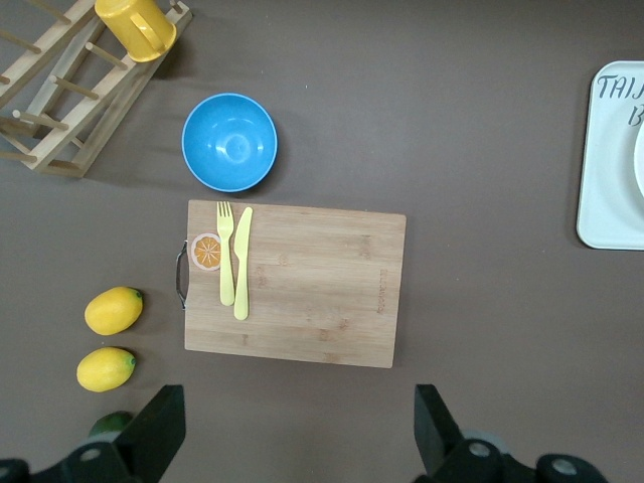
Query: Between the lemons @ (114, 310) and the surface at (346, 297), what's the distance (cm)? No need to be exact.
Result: 35
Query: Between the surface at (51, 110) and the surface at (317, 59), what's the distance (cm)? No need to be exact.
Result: 42
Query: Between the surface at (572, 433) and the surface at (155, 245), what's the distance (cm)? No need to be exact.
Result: 72
